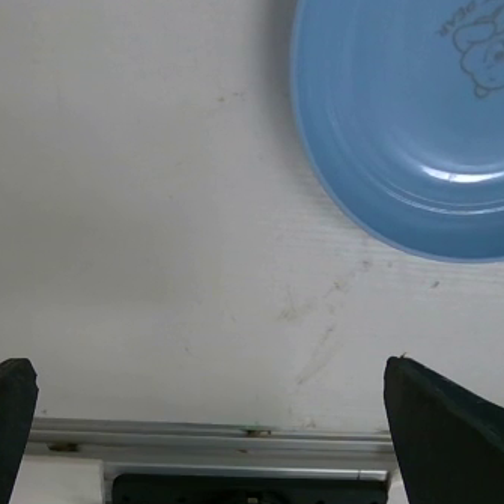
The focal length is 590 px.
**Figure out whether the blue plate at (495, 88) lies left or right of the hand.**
Right

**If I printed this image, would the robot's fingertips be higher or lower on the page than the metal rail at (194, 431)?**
Higher

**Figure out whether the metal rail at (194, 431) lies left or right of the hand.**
Left

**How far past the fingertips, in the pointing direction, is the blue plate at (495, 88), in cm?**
Approximately 17.0 cm

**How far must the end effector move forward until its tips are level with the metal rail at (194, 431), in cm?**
Approximately 10.2 cm

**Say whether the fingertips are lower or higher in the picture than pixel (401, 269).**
Lower

